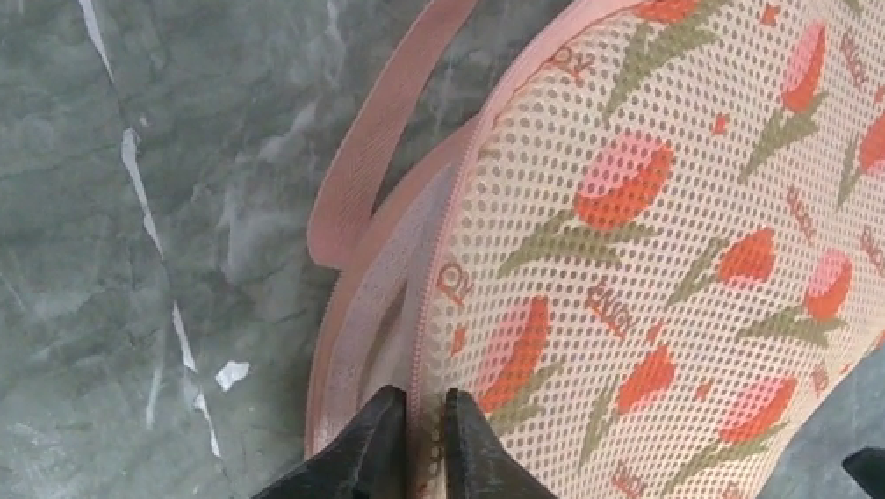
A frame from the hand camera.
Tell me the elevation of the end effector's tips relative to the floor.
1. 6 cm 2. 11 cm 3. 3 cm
1
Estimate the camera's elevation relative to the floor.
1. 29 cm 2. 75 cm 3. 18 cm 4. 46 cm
3
